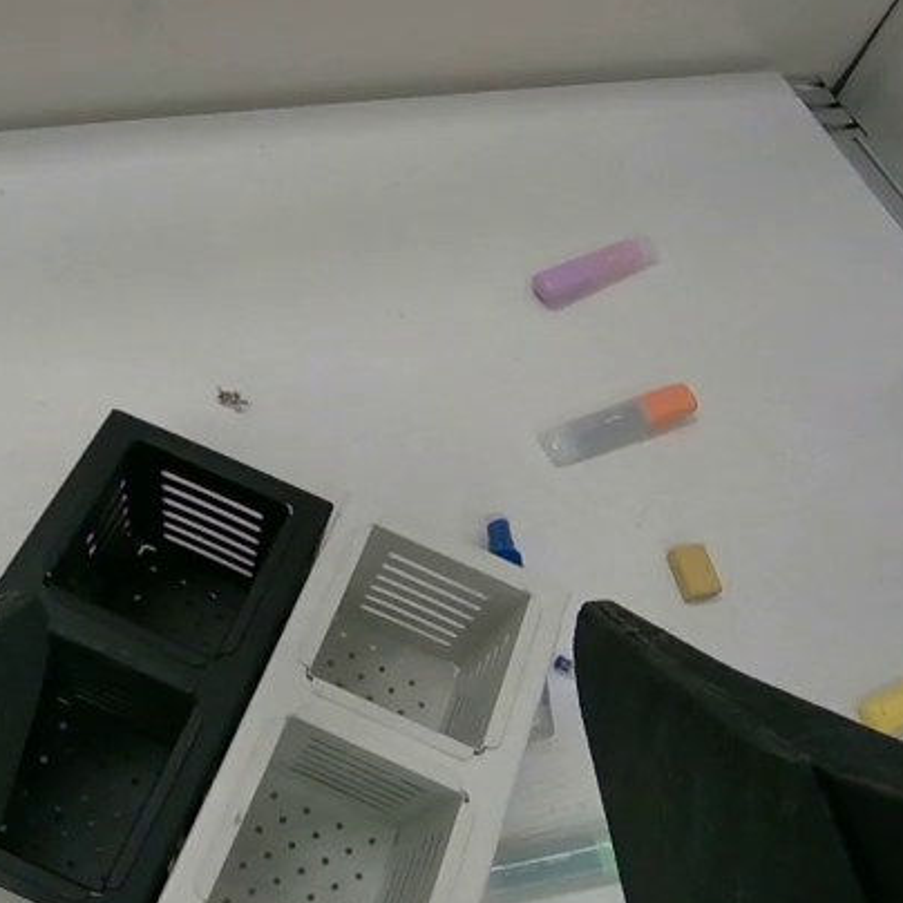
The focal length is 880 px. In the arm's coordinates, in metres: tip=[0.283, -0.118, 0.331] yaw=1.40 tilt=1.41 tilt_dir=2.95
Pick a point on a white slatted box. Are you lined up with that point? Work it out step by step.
White slatted box: pixel (334, 863)
Going straight down, the gripper lands at: (228, 823)
Error right in the picture ≈ 0.056 m
Error up in the picture ≈ 0.004 m
Picture right, in the arm's axes = (cos(yaw), sin(yaw)) = (cos(1.40), sin(1.40)) = (0.170, 0.985)
Picture up, in the arm's axes = (-sin(yaw), cos(yaw)) = (-0.985, 0.170)
Move = error right × picture right + error up × picture up = 0.056 × (0.170, 0.985) + 0.004 × (-0.985, 0.170) = (0.006, 0.056) m
New position = tip + move = (0.283, -0.118) + (0.006, 0.056) = (0.289, -0.062) m
Length of the move = √(0.006² + 0.056²) = 0.056 m
Lined up (within 0.02 m)? 0.056 ≥ 0.02, so no
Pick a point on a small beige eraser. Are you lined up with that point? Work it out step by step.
Small beige eraser: pixel (691, 566)
Going straight down, the gripper lands at: (228, 823)
Error right in the picture ≈ 0.277 m
Error up in the picture ≈ 0.183 m
Picture right, in the arm's axes = (cos(yaw), sin(yaw)) = (cos(1.40), sin(1.40)) = (0.170, 0.985)
Picture up, in the arm's axes = (-sin(yaw), cos(yaw)) = (-0.985, 0.170)
Move = error right × picture right + error up × picture up = 0.277 × (0.170, 0.985) + 0.183 × (-0.985, 0.170) = (-0.133, 0.304) m
New position = tip + move = (0.283, -0.118) + (-0.133, 0.304) = (0.150, 0.186) m
Length of the move = √((-0.133)² + 0.304²) = 0.332 m
Lined up (within 0.02 m)? 0.332 ≥ 0.02, so no
